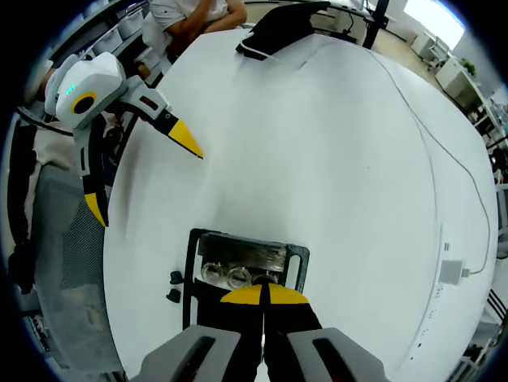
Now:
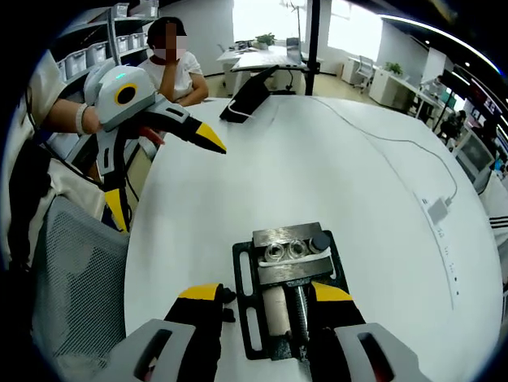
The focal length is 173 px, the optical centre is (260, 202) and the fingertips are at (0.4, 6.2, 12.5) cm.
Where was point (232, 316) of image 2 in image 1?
[179, 297]
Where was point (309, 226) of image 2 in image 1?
[267, 251]
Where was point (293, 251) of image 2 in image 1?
[235, 279]
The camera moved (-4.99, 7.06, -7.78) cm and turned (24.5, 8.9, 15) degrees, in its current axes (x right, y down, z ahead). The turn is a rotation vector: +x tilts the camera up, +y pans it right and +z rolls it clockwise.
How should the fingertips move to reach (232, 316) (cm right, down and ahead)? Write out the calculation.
In image 1: (179, 297)
Lens distortion: too large to triangulate
Depth ≈ 16.6 cm
Right of the camera ≈ -3.3 cm
Down from the camera ≈ 13.0 cm
Offset = (right, down, depth) - fingertips = (-3.3, 13.0, 16.6) - (0.4, 6.2, 12.5) = (-3.7, 6.8, 4.1) cm
Between the fingers? no
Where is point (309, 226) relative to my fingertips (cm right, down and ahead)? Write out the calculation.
In image 1: (267, 251)
Lens distortion: small
Without the rotation = (267, 251) rotated by (-24.5, -8.9, -15) degrees = (265, 347)
Disparity in y = 347 - 226 = 121 px
Pixels from centre = 347 - 202 = 145 px
Depth = (focal length × move down - pixels from centre × move ahead) / disparity = (173 × 7.06 - 145 × (-7.78)) / 121 = (1221.38 - (-1128.1)) / 121 = 2349.48 / 121 = 19.4 cm
Right of the camera ≈ 5.6 cm
Down from the camera ≈ 2.8 cm
Offset = (right, down, depth) - fingertips = (5.6, 2.8, 19.4) - (0.4, 6.2, 12.5) = (5.2, -3.4, 6.9) cm
Between the fingers? no
